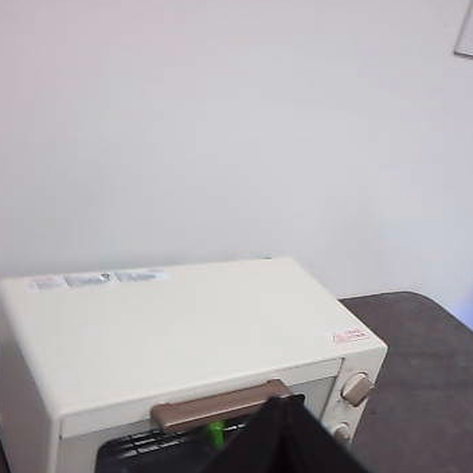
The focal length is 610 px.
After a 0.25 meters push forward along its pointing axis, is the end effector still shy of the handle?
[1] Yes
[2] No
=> 1
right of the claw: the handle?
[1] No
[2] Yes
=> 1
